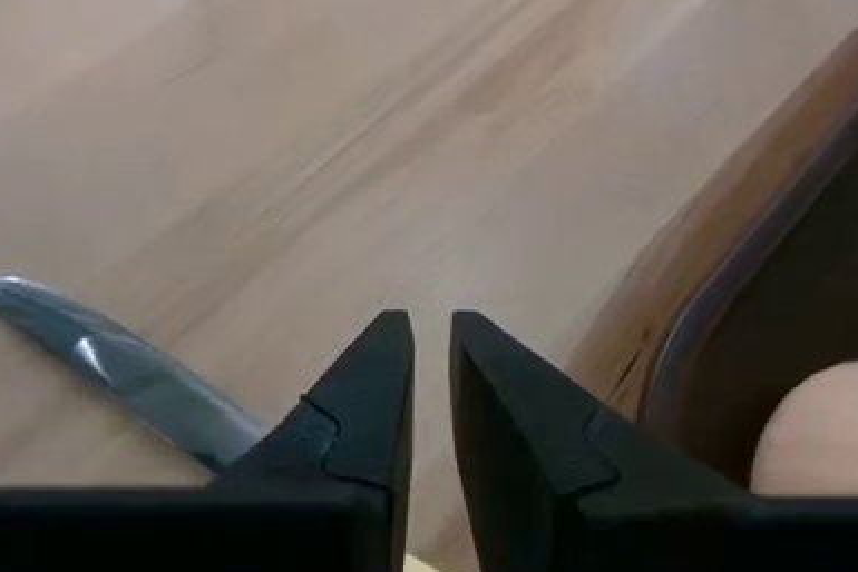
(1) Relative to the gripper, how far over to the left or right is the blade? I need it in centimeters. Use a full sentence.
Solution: I need to move sideways to line up with the blade, and the move is 6.0 centimetres left.
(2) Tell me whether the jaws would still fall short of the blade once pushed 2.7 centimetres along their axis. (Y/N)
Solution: Y.
